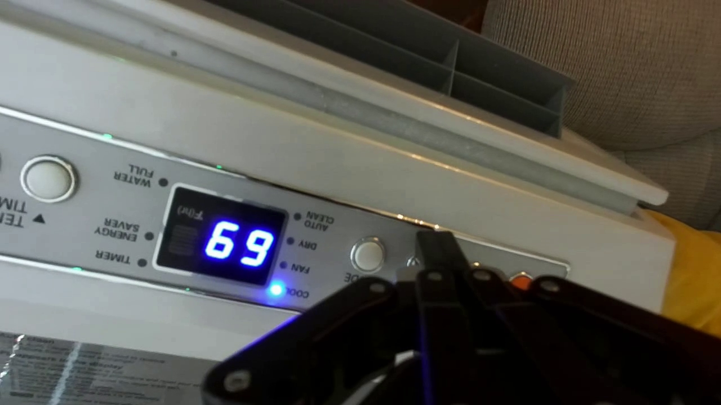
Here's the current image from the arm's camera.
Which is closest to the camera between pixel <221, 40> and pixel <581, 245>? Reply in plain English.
It's pixel <221, 40>.
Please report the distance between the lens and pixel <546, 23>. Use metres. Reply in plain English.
Somewhere near 0.503 m.
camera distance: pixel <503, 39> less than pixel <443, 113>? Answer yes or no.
no
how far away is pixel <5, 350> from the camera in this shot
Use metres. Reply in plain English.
I'd say 0.175 m.
